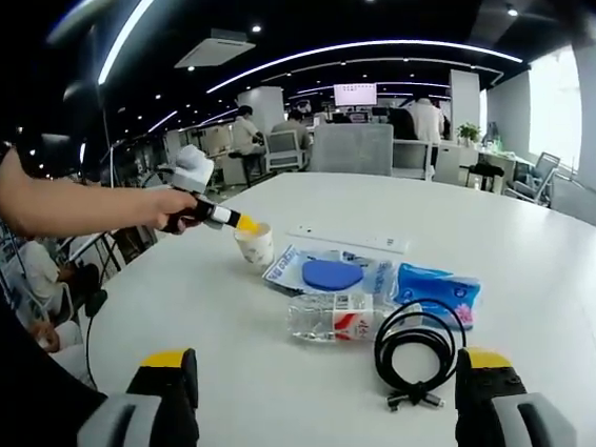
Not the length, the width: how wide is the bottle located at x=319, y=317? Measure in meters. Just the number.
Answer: 0.061
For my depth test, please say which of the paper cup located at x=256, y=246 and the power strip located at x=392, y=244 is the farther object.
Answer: power strip
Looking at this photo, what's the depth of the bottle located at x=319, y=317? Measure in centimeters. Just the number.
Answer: 27.3
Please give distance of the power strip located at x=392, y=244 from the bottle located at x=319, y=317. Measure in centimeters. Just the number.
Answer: 28.6
